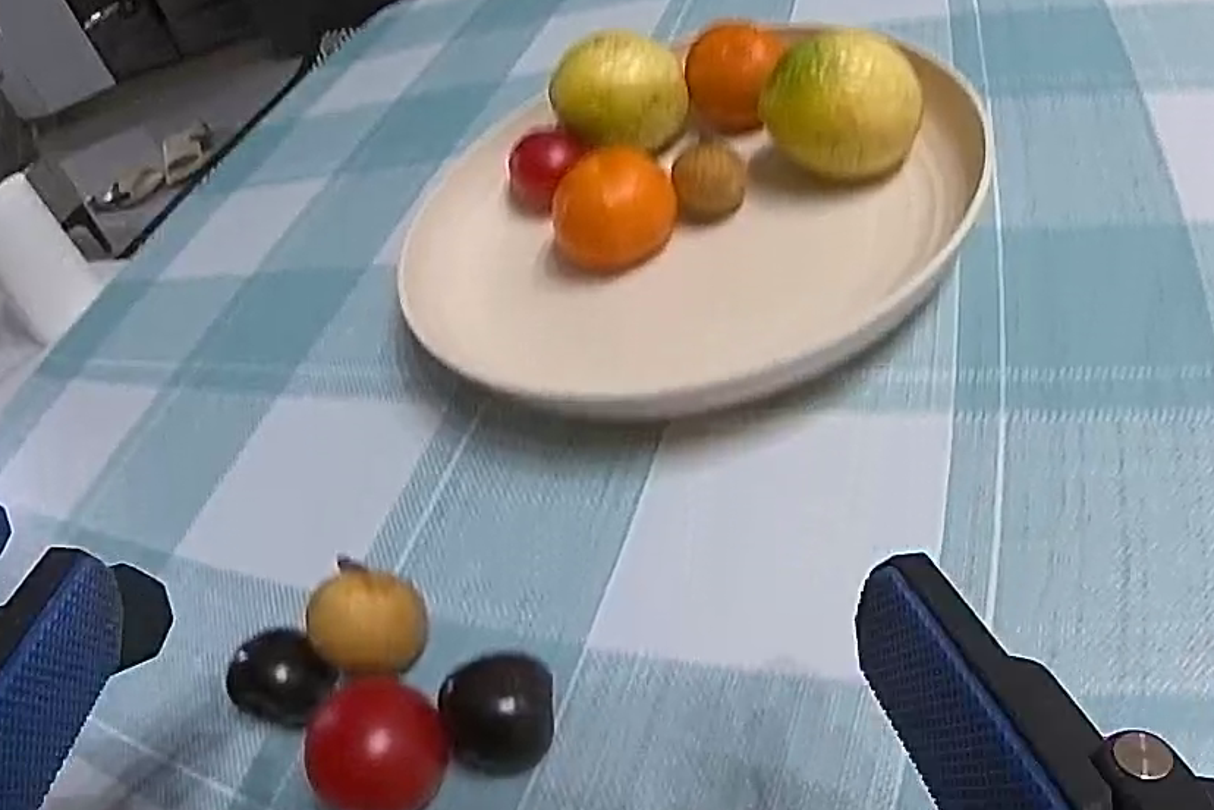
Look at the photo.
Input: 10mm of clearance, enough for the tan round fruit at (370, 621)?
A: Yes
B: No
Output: B
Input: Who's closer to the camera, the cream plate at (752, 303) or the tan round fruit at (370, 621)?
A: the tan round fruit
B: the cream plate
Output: A
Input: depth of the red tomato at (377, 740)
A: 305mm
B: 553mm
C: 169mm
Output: C
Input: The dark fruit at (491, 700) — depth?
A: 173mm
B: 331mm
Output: A
